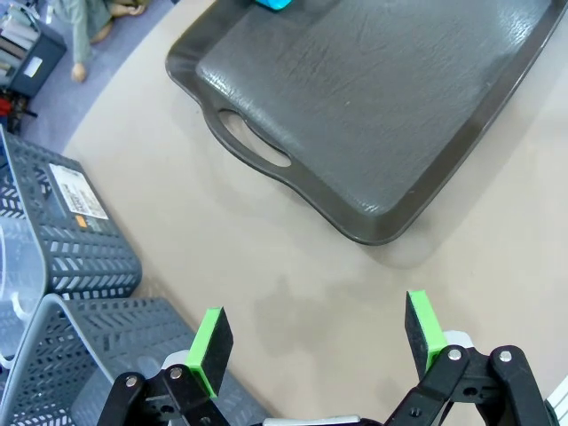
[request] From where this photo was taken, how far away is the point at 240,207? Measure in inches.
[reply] ~11.1in.
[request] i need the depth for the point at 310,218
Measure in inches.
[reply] ~10.4in.
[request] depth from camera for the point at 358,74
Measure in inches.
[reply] ~10.2in.
